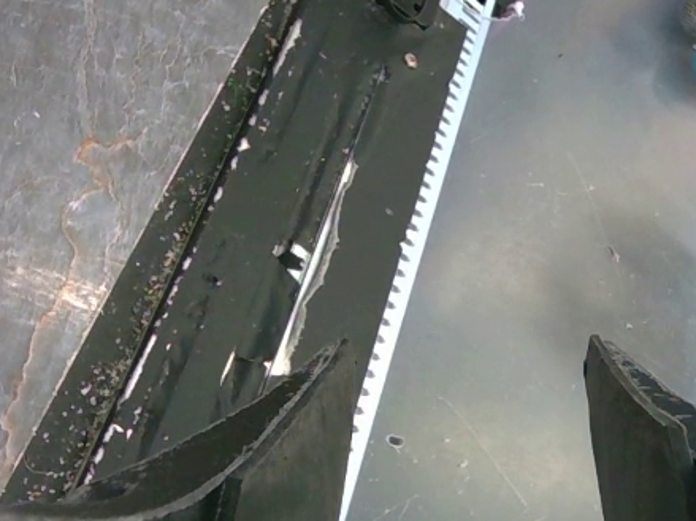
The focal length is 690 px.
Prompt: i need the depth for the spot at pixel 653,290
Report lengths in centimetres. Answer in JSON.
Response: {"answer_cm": 55.1}

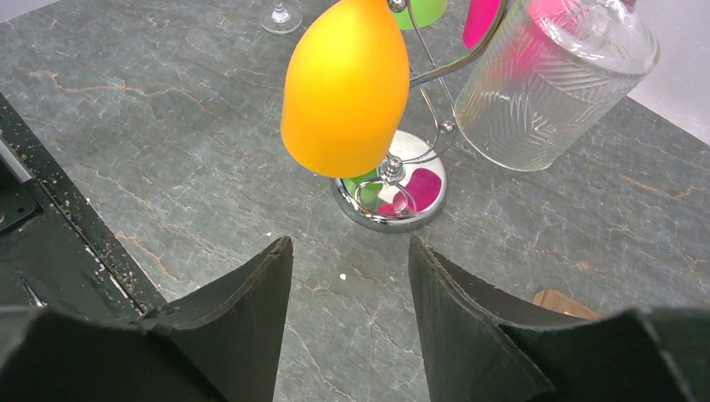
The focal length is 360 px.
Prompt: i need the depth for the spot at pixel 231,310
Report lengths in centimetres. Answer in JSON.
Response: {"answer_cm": 7.7}

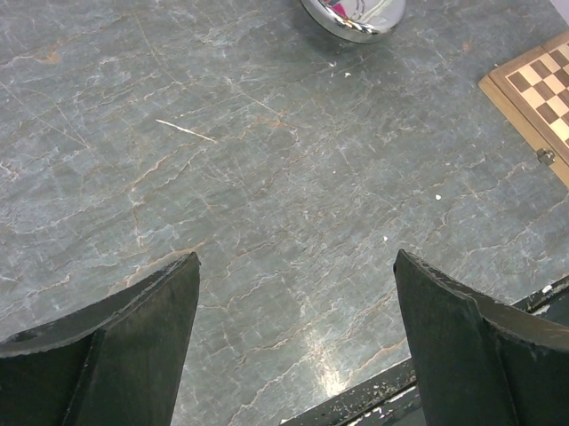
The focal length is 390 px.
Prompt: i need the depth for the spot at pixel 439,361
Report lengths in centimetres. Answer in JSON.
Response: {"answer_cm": 10.1}

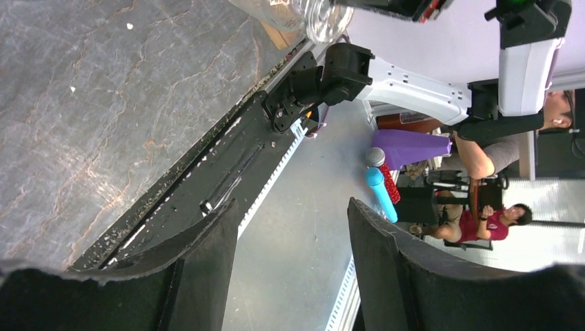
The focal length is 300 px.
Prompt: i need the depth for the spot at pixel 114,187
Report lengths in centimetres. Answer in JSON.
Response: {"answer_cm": 31.2}

